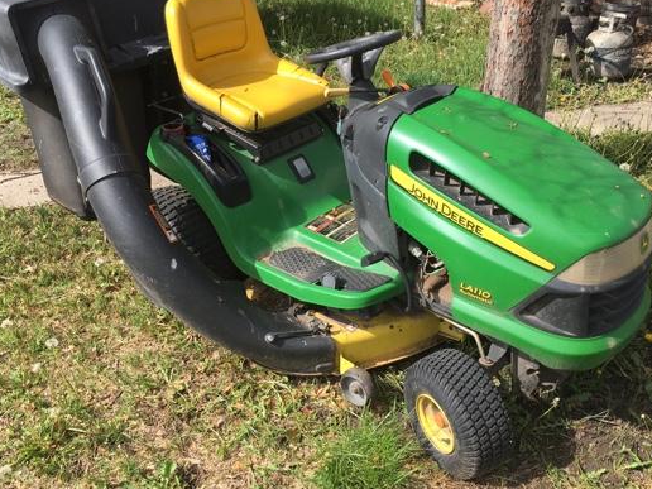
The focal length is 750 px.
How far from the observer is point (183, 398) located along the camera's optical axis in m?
2.58

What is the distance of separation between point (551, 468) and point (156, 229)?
4.55ft

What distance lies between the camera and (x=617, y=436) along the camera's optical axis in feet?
7.70

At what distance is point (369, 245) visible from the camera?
2.42m

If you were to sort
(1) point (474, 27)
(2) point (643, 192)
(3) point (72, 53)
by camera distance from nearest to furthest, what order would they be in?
1. (2) point (643, 192)
2. (3) point (72, 53)
3. (1) point (474, 27)

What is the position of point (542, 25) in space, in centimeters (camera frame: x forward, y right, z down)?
(321, 93, -94)

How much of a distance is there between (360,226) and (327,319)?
326 millimetres

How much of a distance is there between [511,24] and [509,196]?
155 centimetres

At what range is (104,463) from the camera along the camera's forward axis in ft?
7.69

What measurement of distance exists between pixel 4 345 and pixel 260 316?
42.0 inches

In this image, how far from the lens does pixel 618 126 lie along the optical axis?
4.23 metres

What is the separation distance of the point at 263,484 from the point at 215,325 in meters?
0.50

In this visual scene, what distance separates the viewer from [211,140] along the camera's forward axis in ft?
9.18

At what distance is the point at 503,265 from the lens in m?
1.98

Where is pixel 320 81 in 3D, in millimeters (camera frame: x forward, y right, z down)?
(2840, -21, -618)

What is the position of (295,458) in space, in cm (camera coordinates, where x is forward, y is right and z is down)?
(236, -10, 66)

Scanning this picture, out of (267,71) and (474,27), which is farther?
(474,27)

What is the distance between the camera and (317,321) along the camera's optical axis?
2482mm

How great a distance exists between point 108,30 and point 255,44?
569 mm

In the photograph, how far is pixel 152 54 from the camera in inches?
114

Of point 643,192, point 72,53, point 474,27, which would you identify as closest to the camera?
point 643,192

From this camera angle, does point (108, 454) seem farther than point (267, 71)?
No

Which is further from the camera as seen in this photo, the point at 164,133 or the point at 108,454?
the point at 164,133
